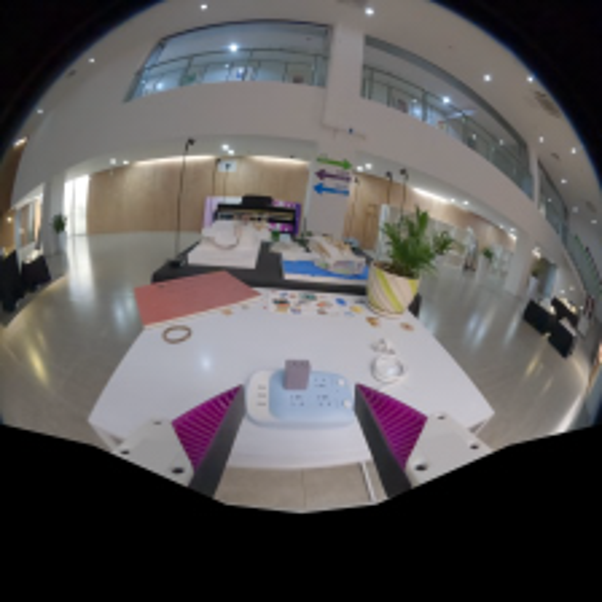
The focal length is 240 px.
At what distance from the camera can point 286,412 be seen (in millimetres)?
327

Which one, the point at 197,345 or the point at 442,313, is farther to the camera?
the point at 442,313

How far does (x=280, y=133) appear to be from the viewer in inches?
117.60

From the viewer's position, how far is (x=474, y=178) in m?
3.455

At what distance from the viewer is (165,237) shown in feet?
16.021

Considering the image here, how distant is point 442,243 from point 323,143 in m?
3.234

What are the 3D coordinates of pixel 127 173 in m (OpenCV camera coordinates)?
(-4.845, -3.540, 4.380)

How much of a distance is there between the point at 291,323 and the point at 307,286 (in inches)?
14.34

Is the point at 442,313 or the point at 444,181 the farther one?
the point at 444,181

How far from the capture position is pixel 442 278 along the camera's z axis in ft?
16.254

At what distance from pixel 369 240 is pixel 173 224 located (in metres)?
5.250

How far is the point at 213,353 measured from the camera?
18.45 inches

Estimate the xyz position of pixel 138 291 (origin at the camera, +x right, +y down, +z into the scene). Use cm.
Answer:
(-53.7, -2.8, 63.9)

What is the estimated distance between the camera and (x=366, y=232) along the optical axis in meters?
5.851

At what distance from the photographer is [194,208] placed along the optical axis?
5.243 metres

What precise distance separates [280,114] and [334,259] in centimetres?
328.3

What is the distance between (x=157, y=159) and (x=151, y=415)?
669.8cm

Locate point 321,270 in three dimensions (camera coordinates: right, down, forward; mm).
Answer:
(94, -140, 1094)

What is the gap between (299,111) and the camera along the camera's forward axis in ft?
9.226

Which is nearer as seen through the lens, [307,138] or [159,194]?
[307,138]

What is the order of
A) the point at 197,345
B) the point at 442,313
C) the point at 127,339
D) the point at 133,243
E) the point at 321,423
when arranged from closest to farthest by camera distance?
the point at 321,423 → the point at 197,345 → the point at 127,339 → the point at 442,313 → the point at 133,243

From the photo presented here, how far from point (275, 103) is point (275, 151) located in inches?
56.16

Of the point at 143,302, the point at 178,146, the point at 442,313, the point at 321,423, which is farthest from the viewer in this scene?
the point at 178,146
